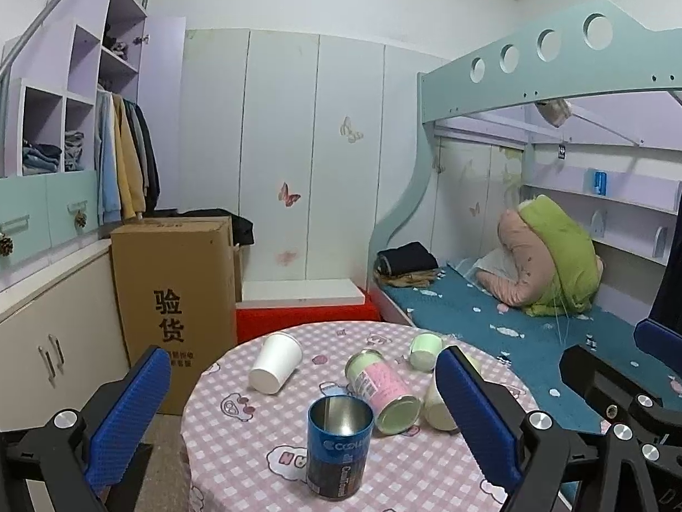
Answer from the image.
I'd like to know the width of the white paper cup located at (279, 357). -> 60 millimetres.
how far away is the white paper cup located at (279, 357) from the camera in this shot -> 519 millimetres.
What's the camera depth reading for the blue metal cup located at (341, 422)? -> 314 millimetres.
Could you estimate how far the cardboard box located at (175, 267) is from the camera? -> 1166 millimetres.
